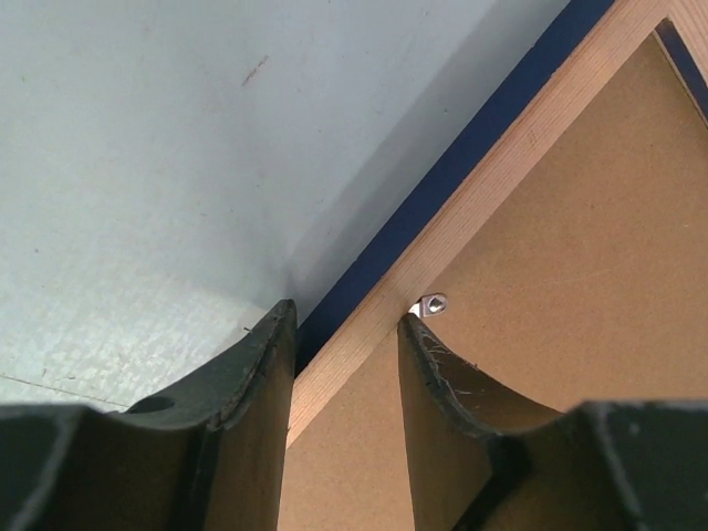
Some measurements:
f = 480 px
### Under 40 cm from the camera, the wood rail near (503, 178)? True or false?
True.

